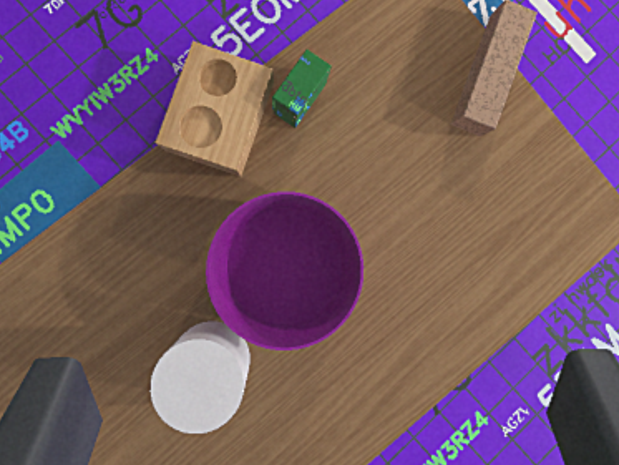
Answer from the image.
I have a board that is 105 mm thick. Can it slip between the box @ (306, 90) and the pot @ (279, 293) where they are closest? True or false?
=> False.
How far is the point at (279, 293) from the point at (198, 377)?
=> 99 mm.
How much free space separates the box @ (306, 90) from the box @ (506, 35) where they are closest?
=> 106 mm.
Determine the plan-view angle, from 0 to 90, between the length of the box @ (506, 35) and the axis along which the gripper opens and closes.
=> 68 degrees.
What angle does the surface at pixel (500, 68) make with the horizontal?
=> 0 degrees.
